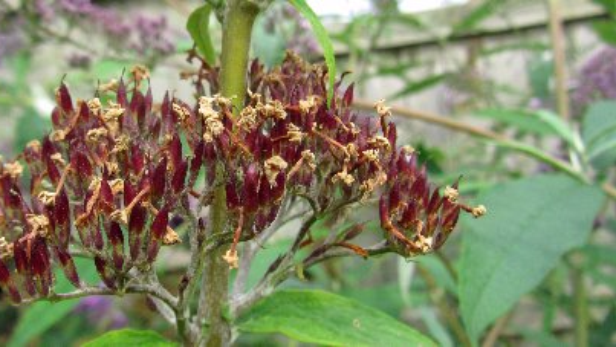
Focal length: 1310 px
direct distance the green leaf at (520, 242)–the dark red seed capsule at (251, 188): 8.0 centimeters.
closer to viewer the dark red seed capsule at (251, 188) vs the green leaf at (520, 242): The dark red seed capsule.
